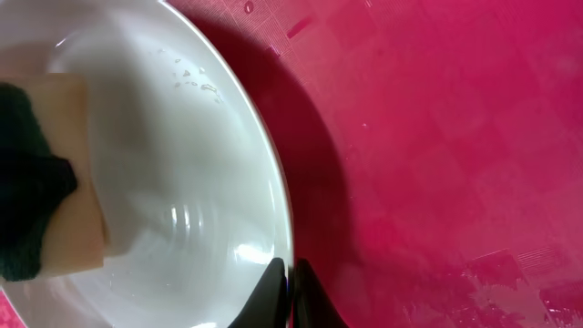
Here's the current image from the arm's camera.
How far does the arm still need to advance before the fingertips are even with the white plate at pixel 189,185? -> The approach-axis offset between the TCP and the white plate at pixel 189,185 is 35 mm.
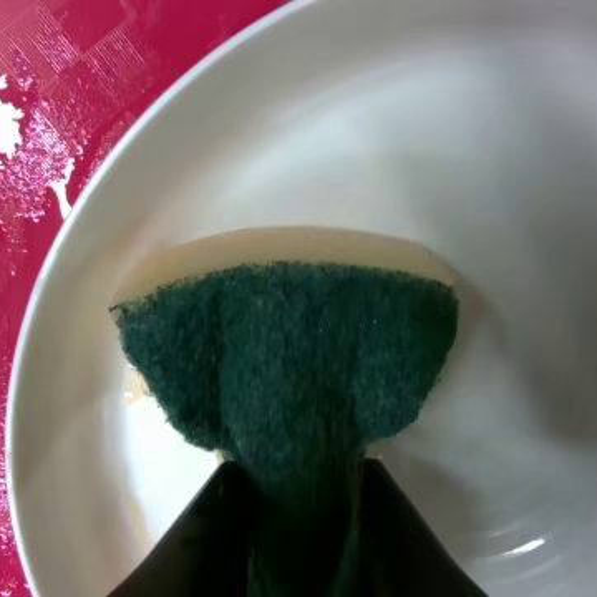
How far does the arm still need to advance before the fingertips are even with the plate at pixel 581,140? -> The approach-axis offset between the TCP and the plate at pixel 581,140 is 36 mm.
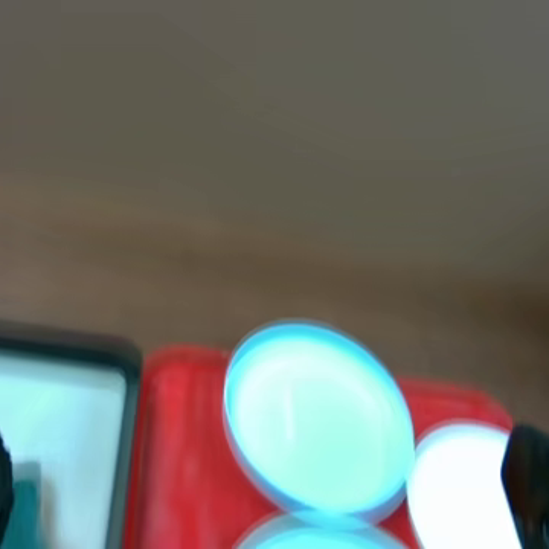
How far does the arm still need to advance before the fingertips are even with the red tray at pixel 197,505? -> The approach-axis offset between the TCP and the red tray at pixel 197,505 is 189 mm.
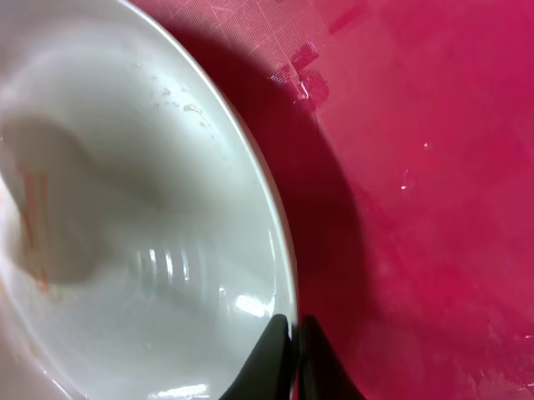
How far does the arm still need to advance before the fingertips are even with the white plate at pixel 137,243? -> The approach-axis offset between the TCP and the white plate at pixel 137,243 is 39 mm.
